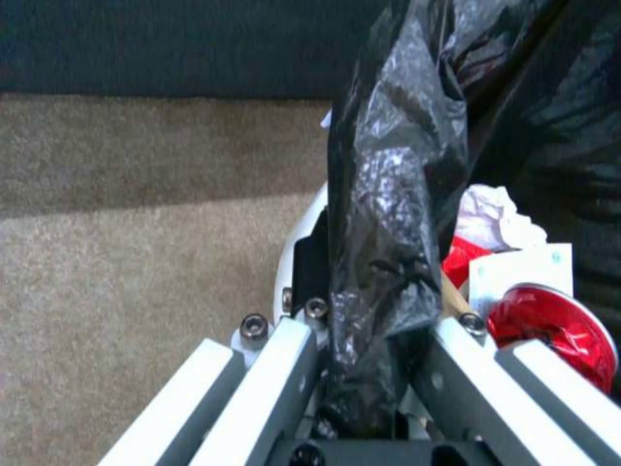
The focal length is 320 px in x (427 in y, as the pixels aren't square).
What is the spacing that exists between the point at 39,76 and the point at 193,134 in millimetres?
246

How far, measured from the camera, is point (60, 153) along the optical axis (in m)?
0.40

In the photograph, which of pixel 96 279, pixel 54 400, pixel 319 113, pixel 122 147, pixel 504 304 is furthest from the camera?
pixel 319 113

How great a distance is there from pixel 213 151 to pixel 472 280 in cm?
37.9

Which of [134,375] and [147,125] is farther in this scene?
[147,125]

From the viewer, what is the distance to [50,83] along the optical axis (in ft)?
0.73

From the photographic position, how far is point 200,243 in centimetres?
42.1

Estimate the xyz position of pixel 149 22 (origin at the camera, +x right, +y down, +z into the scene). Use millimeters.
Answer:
(-109, -107, 215)

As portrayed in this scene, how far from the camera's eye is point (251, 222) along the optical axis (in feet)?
1.48

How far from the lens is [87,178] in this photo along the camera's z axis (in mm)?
397

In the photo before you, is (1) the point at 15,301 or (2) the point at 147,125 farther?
(2) the point at 147,125

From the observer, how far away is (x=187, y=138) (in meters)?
0.46

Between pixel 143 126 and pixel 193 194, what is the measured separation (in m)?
0.10

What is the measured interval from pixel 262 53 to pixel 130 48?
0.309 ft

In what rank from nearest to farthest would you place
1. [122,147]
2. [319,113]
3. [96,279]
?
1. [96,279]
2. [122,147]
3. [319,113]

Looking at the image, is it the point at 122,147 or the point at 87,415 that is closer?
the point at 87,415

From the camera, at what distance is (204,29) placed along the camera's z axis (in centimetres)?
22.7

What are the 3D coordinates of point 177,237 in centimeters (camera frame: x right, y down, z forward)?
(-17.1, 0.7, 41.3)

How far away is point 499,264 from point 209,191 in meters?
0.36

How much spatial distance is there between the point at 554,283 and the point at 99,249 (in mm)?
446

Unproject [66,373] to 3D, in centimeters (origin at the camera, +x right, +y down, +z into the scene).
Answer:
(-26.0, 11.4, 33.6)

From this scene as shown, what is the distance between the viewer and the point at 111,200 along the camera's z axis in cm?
39.9

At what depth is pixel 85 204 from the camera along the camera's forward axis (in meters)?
0.39
